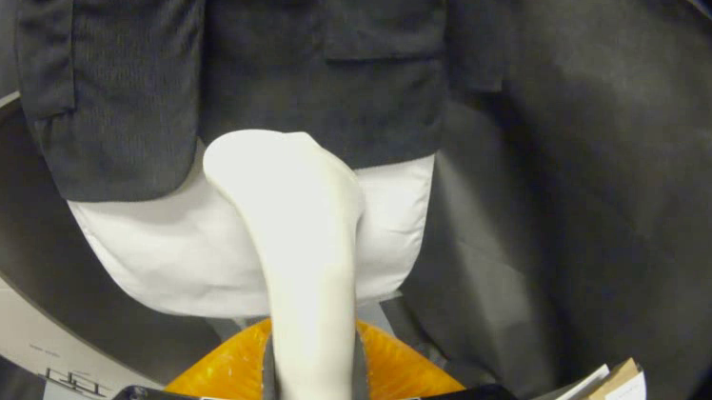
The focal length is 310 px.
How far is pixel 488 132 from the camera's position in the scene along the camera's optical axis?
0.532 meters

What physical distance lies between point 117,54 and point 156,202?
129mm

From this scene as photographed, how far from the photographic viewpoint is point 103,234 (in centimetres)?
19.6

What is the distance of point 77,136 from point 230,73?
0.427 ft

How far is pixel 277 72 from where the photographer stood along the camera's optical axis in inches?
6.74

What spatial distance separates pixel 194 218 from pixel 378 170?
14.7 cm

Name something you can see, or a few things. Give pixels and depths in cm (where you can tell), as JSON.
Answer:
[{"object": "dark jacket", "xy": [236, 23], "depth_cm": 14.5}, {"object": "white shirt", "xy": [160, 251], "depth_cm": 21.5}, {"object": "white garment steamer", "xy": [299, 251]}]

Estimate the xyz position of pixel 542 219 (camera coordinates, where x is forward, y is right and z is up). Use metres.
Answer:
(0.474, 0.335, -0.040)

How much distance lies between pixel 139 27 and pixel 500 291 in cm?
75.5

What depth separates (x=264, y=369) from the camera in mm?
92

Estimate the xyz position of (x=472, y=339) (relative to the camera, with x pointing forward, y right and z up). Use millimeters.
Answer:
(711, 329, -431)

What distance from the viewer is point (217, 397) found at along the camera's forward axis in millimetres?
68

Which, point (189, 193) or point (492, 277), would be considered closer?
point (189, 193)

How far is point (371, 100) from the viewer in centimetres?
20.0

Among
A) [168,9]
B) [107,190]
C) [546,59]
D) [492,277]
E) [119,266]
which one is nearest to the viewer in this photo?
[168,9]

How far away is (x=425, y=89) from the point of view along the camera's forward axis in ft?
0.698

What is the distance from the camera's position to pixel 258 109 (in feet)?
0.593

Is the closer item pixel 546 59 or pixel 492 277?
pixel 546 59
